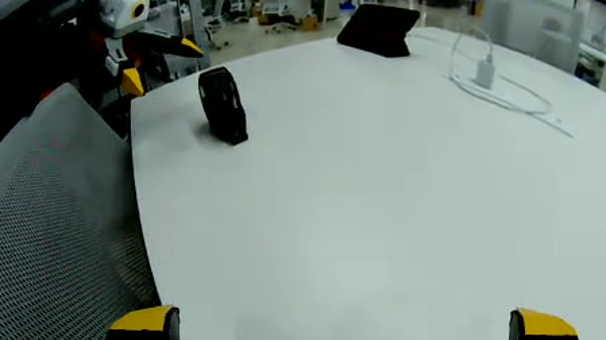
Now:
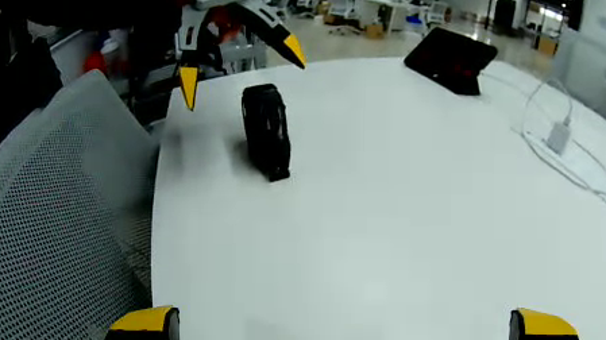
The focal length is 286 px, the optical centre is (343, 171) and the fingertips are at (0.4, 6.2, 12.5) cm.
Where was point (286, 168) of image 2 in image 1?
[244, 131]
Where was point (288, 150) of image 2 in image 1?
[243, 116]
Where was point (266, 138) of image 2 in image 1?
[223, 110]
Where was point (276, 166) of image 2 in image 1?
[234, 132]
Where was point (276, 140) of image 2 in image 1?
[232, 110]
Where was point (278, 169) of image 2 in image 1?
[237, 134]
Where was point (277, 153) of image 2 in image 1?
[234, 120]
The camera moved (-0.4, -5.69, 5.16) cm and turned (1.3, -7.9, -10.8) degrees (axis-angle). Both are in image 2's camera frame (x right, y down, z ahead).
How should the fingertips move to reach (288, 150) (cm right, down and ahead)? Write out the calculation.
Match in image 1: (243, 116)
Lens distortion: too large to triangulate
Depth ≈ 31.0 cm
Right of the camera = (x − centre x) × depth / focal length = (288 − 343) × 31.0 / 286 = -6.0 cm
Down from the camera = (y − centre y) × depth / focal length = (150 − 171) × 31.0 / 286 = -2.3 cm
From the fingertips = (right, down, depth) − fingertips = (-6.0, -2.3, 31.0) − (0.4, 6.2, 12.5) = (-6.4, -8.5, 18.5) cm
Would the fingertips close on that exact spot? no
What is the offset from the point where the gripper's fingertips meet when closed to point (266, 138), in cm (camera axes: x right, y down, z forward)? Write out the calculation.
Match in image 1: (223, 110)
Lens distortion: too large to triangulate
Depth ≈ 29.6 cm
Right of the camera ≈ -8.3 cm
Down from the camera ≈ -3.5 cm
From the fingertips = (right, down, depth) − fingertips = (-8.3, -3.5, 29.6) − (0.4, 6.2, 12.5) = (-8.7, -9.7, 17.1) cm
Would the fingertips close on that exact spot? no
